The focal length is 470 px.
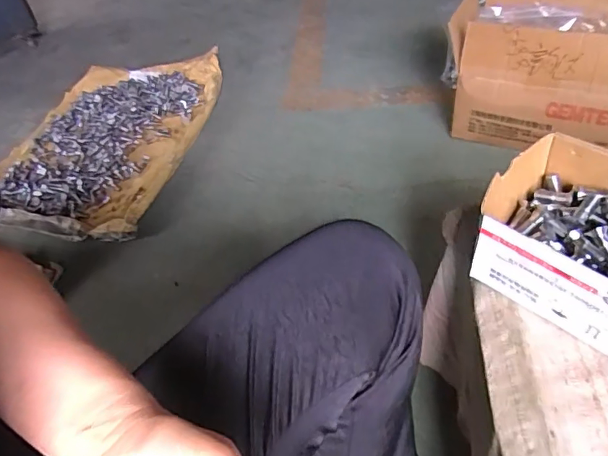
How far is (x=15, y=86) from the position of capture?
1828 millimetres

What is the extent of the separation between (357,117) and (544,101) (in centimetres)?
43.4

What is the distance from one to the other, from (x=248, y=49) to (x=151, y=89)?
38.5 centimetres

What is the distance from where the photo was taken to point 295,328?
365 mm

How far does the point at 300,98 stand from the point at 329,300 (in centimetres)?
106.8

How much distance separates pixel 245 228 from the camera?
99.7cm

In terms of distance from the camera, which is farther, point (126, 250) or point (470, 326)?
point (126, 250)

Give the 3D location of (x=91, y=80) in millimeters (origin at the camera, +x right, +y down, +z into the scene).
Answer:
(-710, -498, 1514)

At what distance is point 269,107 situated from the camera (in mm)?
1323

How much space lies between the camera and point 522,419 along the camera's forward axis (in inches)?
14.60

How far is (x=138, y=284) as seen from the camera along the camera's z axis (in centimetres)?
92.6

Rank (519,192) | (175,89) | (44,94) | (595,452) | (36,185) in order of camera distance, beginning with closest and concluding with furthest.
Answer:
(595,452), (519,192), (36,185), (175,89), (44,94)

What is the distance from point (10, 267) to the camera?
1.041 ft

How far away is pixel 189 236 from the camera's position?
97.3 cm

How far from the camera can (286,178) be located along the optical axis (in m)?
1.109

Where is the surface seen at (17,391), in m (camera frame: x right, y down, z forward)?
(-0.163, 0.091, 0.274)

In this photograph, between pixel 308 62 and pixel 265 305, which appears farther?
pixel 308 62

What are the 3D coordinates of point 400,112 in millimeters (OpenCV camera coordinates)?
(250, -308, 1206)

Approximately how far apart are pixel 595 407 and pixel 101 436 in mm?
343

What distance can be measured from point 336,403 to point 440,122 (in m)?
0.916

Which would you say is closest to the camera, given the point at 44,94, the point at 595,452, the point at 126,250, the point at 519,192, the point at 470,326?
the point at 595,452

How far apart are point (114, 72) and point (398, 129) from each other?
3.236 ft

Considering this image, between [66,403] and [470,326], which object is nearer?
[66,403]
